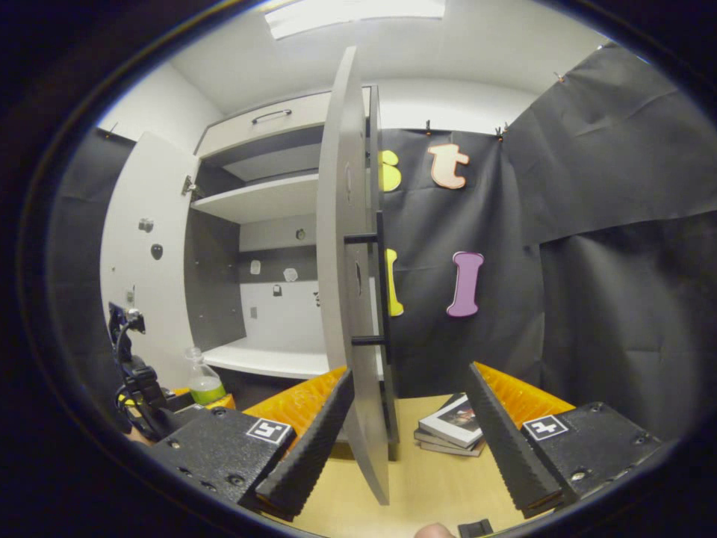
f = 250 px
Q1. i need the depth for the spot at (414, 110)
Give it in mm.
A1. 1001

Q2. Estimate, in the real 3D scene, the distance from the spot at (491, 234) to the spot at (468, 412). Give it in mm.
A2. 772

Q3. Give me the depth of the spot at (495, 323). Give it in mm.
A3. 833

Q4. How far away does the spot at (468, 412) sit from the point where this was shot, in mm?
A4. 494

